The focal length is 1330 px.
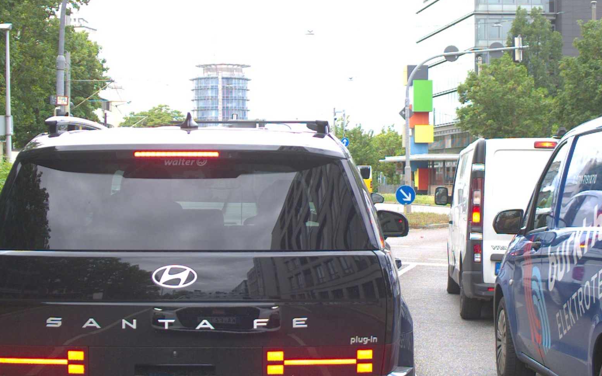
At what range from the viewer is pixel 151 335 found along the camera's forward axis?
4864 millimetres

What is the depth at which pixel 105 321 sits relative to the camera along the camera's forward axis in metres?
4.97

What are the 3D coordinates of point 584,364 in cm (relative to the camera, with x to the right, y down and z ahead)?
(153, 95, 719)

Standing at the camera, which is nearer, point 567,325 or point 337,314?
point 337,314

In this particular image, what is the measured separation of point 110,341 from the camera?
16.2 ft

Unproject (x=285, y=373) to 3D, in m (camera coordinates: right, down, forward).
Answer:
(-0.06, 0.69, 4.96)

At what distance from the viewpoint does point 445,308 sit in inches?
615

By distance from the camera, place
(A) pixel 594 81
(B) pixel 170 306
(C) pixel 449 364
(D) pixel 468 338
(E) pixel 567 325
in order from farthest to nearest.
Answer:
(A) pixel 594 81
(D) pixel 468 338
(C) pixel 449 364
(E) pixel 567 325
(B) pixel 170 306

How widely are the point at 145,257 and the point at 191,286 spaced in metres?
0.25

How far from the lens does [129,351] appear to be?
16.1 ft

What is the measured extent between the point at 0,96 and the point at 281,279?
47278mm

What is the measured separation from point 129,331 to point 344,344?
31.7 inches

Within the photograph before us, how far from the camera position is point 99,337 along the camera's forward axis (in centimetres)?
485

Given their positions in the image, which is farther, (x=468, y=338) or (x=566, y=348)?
(x=468, y=338)

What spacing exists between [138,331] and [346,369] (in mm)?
797

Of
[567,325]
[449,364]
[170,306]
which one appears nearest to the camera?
[170,306]

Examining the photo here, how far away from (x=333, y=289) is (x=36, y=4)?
4734 cm

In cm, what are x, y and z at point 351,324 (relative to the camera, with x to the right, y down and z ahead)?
(18, 49, 484)

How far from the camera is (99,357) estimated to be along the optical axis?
4.94 m

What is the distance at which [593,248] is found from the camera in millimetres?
6990

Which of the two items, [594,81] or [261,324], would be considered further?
[594,81]

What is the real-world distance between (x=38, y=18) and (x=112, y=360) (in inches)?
2134

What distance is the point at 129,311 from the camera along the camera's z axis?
193 inches
